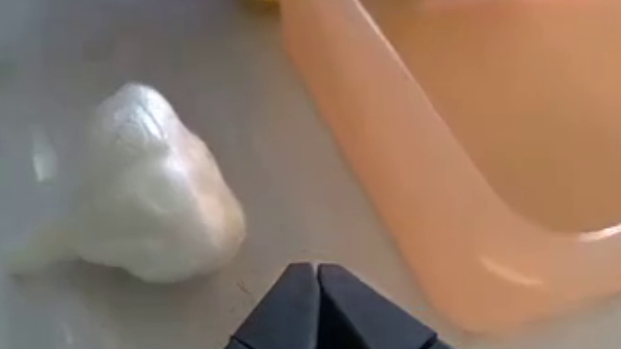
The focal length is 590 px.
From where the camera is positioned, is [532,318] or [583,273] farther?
[532,318]

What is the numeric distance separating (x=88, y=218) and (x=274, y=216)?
7.2 cm

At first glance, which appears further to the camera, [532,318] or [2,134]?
[2,134]

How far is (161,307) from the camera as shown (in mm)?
188

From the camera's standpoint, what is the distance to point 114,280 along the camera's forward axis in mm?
192

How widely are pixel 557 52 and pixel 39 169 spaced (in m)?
0.247

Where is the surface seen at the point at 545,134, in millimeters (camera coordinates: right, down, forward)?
(101, -17, 264)

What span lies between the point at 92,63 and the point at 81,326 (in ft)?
0.417

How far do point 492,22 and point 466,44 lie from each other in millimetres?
26

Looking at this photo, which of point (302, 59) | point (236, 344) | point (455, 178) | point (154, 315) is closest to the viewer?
point (236, 344)

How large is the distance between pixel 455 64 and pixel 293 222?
0.405ft

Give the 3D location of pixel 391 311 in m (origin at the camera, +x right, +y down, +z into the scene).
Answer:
(0.011, 0.019, 0.084)

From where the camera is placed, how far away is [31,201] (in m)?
0.207

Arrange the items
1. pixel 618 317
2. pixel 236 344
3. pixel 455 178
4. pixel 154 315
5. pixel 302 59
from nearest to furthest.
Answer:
1. pixel 236 344
2. pixel 455 178
3. pixel 154 315
4. pixel 618 317
5. pixel 302 59

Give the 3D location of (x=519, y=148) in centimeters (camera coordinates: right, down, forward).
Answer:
(8.7, -1.1, 25.7)

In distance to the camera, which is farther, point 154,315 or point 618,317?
point 618,317

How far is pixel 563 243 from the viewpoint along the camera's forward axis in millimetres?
146

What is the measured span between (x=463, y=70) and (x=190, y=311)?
173 mm

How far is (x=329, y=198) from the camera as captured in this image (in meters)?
0.226

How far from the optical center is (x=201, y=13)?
0.291m

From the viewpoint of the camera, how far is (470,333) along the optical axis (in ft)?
0.647

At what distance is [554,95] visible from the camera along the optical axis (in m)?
0.281

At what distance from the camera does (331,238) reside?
21.4 cm
